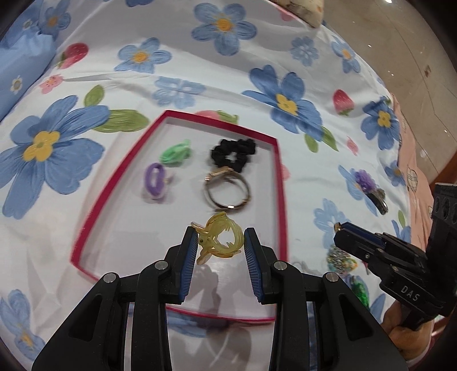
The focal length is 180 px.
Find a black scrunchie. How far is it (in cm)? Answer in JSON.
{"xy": [243, 148], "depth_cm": 26.6}
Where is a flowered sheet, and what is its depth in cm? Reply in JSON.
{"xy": [246, 64], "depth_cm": 40.2}
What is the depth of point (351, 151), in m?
0.50
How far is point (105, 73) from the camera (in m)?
0.29
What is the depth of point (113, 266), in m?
0.14
